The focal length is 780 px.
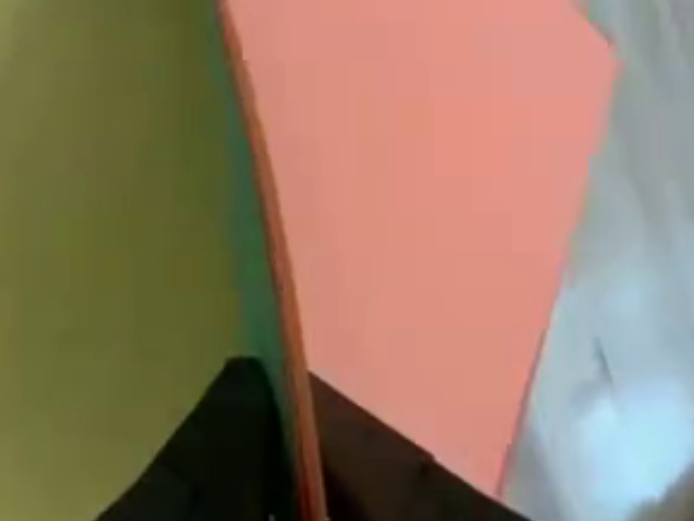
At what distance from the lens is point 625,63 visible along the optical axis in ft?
1.11

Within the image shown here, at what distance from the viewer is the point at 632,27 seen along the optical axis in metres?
0.35

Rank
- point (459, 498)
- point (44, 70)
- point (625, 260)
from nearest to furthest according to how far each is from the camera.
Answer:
point (459, 498), point (44, 70), point (625, 260)

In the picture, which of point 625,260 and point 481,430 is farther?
point 625,260

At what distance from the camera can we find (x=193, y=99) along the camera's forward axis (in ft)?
0.59

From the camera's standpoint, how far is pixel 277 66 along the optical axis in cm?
20.3

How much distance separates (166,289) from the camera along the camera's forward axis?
0.17 metres

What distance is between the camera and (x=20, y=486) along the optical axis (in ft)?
0.48

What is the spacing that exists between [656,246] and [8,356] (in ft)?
0.89

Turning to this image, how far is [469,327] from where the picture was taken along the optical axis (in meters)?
0.25

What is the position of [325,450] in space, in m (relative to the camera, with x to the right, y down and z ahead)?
(-0.002, 0.019, 0.077)

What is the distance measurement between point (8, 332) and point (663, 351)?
0.27 meters

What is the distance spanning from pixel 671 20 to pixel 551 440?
206 millimetres

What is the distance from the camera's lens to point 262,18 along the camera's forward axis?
0.20 metres

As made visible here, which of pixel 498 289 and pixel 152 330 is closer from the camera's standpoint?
pixel 152 330

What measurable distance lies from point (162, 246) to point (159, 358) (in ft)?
0.08

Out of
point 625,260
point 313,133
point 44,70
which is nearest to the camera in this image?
point 44,70

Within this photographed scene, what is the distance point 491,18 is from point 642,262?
0.394 feet

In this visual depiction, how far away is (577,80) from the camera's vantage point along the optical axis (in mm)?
310

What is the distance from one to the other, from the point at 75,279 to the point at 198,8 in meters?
0.07

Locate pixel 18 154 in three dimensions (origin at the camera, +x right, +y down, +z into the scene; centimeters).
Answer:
(-6.9, -2.2, 15.4)

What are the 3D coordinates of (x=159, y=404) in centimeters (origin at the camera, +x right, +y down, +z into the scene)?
(-4.1, 3.1, 16.5)
